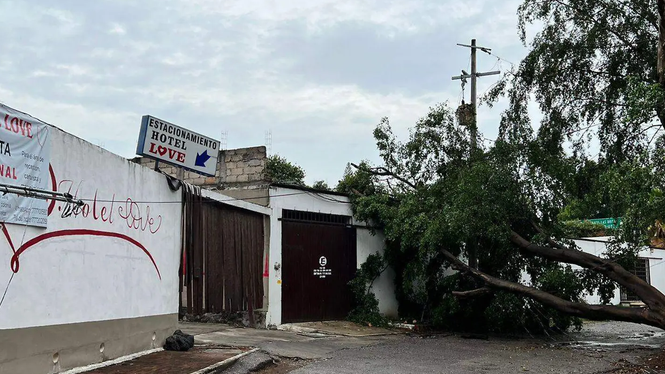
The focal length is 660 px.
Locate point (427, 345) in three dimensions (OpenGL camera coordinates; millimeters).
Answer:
(2172, -3615, -14889)

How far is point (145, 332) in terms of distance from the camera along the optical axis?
442 inches

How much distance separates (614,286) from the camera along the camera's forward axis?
54.5 ft

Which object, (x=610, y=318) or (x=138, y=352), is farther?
(x=610, y=318)

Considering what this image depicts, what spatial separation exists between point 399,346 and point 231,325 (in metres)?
4.30

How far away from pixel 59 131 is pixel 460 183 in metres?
9.71

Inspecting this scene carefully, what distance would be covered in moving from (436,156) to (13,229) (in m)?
12.8

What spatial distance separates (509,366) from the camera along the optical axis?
1154 centimetres

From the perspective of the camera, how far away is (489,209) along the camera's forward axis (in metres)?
15.3

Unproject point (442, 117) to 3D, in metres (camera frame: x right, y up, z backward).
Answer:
(3.14, 1.98, -18.72)

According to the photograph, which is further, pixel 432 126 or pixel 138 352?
pixel 432 126

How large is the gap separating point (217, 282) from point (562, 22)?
31.0 feet

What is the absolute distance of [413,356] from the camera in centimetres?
1262

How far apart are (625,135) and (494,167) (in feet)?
9.54

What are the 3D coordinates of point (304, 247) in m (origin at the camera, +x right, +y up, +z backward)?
(-0.78, -1.65, -17.98)

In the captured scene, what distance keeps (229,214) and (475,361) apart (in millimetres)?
5959

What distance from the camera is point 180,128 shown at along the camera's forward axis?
567 inches

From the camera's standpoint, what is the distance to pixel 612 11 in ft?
46.2

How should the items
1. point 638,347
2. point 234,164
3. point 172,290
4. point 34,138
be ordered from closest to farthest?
point 34,138 < point 172,290 < point 638,347 < point 234,164

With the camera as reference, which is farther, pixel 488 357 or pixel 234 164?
pixel 234 164

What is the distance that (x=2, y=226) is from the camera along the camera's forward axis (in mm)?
7889

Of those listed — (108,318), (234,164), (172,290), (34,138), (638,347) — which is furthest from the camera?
(234,164)

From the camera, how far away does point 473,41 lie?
2114 cm
